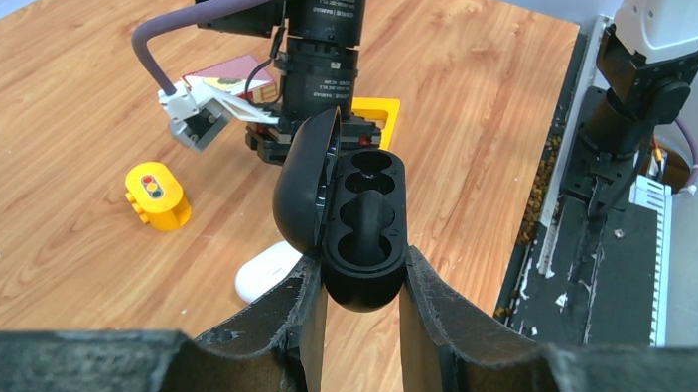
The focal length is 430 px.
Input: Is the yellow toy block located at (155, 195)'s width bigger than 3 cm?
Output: Yes.
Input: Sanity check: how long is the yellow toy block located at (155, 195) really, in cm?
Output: Roughly 6.9 cm.
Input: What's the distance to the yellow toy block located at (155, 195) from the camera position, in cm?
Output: It's about 38.2 cm away.
